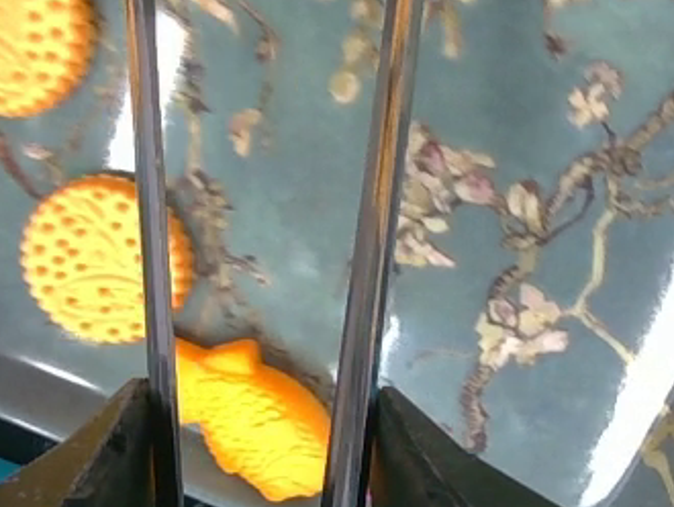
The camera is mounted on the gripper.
How far off is pixel (423, 307) from whoever took this picture? Answer in a sentence. Pixel (423, 307) lies at roughly 0.222 m from the camera.
How far off is pixel (242, 499) from whoever took this picture? Answer in a sentence. Pixel (242, 499) lies at roughly 0.230 m from the camera.
How far off is pixel (221, 366) from whoever took this picture? Answer in a sentence. Pixel (221, 366) lies at roughly 0.218 m from the camera.
